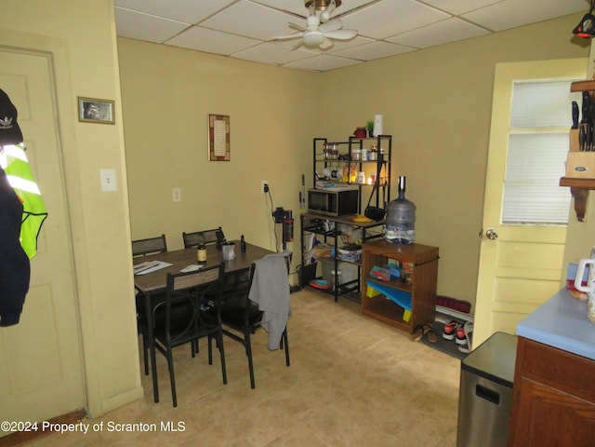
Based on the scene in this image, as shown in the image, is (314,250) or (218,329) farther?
(314,250)

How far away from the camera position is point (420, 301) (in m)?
3.30

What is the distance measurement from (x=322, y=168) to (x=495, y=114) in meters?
2.31

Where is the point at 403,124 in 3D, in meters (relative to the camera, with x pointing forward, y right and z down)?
(3.71, 1.05, -0.98)

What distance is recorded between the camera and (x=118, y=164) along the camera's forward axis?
2.21 metres

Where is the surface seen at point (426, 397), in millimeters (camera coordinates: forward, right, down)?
(2475, 853, 1148)

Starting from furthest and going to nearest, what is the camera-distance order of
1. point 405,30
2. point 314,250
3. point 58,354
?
point 314,250 → point 405,30 → point 58,354

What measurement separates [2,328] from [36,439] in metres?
0.66

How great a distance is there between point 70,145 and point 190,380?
1.72m

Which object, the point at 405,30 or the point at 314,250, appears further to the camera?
the point at 314,250

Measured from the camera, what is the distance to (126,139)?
3.15 meters

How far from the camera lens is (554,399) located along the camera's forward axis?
1424mm

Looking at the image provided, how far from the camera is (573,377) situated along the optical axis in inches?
53.9

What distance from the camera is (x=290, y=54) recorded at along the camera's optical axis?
357cm

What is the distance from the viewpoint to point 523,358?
1.49 meters

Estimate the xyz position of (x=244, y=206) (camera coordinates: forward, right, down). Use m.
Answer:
(3.99, -0.56, -0.18)

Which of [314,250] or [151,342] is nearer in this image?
[151,342]

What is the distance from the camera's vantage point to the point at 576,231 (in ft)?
6.35

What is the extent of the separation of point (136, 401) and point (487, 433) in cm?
207

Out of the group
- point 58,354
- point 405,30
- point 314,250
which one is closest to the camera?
point 58,354

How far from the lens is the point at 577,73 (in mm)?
2223

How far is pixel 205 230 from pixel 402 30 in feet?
8.01

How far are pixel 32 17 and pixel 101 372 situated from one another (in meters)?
1.99
